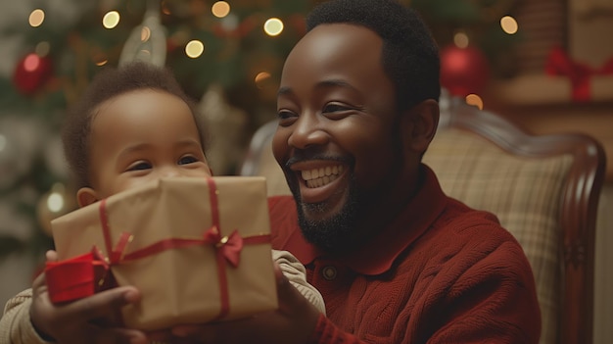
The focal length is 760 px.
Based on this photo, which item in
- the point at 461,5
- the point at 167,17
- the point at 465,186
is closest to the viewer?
the point at 465,186

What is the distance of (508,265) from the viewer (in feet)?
3.54

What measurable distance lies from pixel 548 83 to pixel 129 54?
139cm

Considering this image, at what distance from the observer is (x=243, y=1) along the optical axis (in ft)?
8.93

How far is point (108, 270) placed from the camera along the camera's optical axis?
85 cm

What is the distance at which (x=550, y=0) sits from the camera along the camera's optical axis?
8.54ft

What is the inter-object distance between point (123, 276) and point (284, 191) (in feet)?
3.03

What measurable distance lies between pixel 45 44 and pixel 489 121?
187cm

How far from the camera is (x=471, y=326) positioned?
103cm

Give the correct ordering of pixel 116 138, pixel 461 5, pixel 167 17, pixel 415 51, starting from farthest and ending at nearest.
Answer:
pixel 167 17, pixel 461 5, pixel 415 51, pixel 116 138

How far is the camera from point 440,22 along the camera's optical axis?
8.34ft

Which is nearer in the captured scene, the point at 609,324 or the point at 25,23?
the point at 609,324

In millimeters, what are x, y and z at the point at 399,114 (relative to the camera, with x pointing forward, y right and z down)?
(1209, 148, -92)

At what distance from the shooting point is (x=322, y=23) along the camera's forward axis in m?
1.27

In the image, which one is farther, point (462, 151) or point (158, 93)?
point (462, 151)

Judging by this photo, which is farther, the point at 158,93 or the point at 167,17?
the point at 167,17

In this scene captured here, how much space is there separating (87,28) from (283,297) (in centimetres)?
232

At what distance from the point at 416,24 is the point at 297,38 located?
4.24 ft

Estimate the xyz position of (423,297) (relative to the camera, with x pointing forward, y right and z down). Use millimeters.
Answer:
(1080, 167, 179)

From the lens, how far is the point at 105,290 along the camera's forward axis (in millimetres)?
859

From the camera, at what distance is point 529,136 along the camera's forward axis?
1.68 metres

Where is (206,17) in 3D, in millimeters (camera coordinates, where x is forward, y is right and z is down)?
(2635, -350, -540)

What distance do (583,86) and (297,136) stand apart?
5.40 feet
